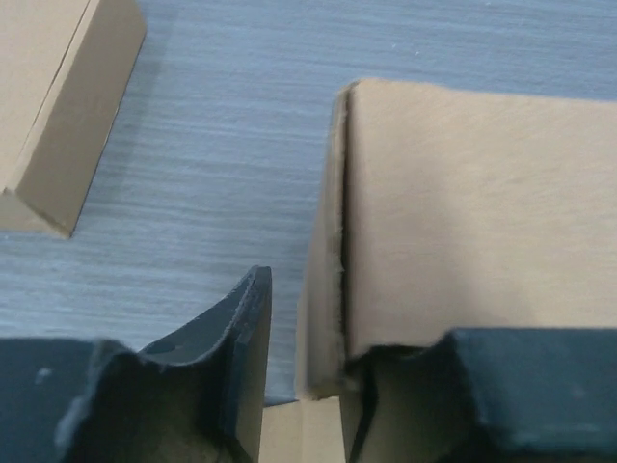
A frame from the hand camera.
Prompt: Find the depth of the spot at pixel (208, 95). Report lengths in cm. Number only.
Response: 29.4

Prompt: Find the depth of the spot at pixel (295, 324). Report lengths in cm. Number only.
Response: 23.9

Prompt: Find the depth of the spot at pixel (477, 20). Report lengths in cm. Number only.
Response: 33.8

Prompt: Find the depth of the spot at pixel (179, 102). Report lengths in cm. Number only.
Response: 29.0

